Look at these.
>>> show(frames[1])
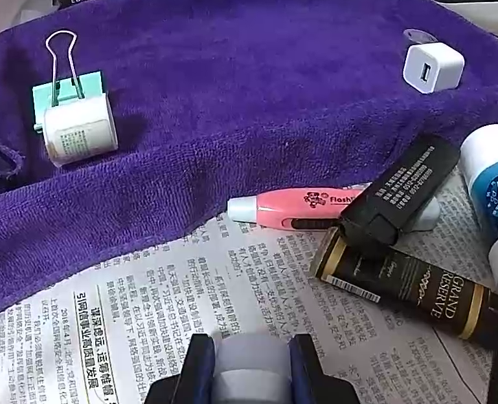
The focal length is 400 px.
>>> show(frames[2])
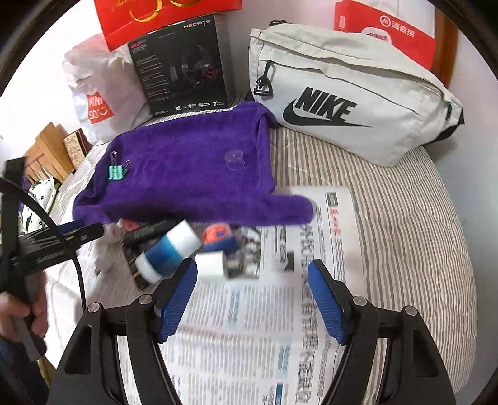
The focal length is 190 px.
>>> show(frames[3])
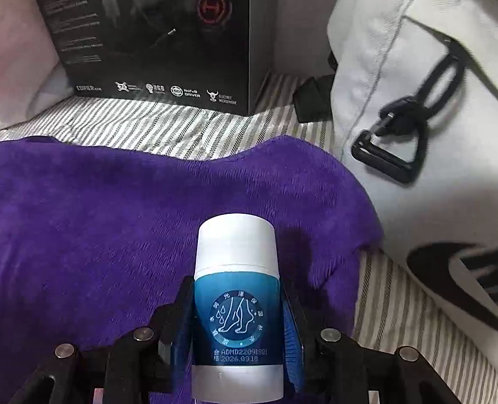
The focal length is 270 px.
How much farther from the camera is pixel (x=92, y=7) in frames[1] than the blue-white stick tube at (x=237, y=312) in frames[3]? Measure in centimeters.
17.1 cm
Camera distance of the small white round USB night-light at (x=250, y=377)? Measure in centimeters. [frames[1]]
9.7 cm
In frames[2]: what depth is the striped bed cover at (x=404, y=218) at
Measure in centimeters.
21.3 cm
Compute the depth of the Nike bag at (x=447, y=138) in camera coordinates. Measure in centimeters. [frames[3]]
8.2 cm
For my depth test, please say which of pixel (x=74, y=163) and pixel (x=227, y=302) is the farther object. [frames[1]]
Pixel (x=74, y=163)
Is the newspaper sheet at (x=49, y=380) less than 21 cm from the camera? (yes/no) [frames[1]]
Yes
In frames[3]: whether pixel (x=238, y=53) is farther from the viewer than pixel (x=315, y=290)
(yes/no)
Yes
